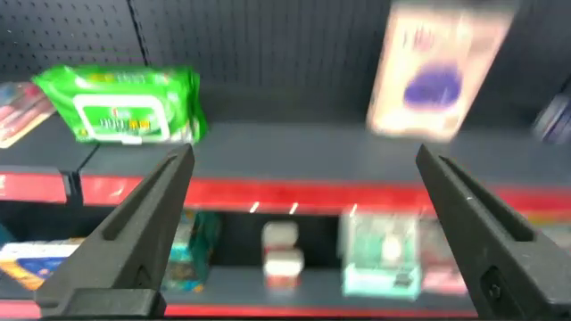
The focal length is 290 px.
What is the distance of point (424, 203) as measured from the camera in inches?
15.93

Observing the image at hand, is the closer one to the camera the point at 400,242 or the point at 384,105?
the point at 384,105

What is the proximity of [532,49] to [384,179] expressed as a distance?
0.486 m

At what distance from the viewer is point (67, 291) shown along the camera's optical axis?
64 millimetres

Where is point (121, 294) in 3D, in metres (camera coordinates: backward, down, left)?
(-0.064, 0.029, 0.035)

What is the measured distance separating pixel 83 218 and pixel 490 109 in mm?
965

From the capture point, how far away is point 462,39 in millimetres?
391

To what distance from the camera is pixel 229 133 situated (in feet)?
1.582

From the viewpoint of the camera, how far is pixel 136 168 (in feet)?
1.349

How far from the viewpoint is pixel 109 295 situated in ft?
0.208

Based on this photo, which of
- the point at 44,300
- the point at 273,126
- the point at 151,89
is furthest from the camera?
the point at 273,126

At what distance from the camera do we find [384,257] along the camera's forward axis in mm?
685

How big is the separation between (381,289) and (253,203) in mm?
435

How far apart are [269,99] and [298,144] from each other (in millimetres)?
151

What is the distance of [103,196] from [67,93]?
0.149m

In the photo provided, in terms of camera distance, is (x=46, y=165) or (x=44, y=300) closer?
(x=44, y=300)

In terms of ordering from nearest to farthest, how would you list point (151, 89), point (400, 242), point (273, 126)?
point (151, 89) < point (273, 126) < point (400, 242)

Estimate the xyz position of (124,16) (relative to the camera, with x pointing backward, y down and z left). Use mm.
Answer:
(-557, -280, 304)

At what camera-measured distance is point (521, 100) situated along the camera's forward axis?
59.2cm

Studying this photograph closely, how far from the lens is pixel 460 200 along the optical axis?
0.095 metres

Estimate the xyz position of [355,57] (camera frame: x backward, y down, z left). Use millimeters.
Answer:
(-602, -218, -147)

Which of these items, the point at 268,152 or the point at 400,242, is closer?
the point at 268,152

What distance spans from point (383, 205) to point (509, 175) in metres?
0.192
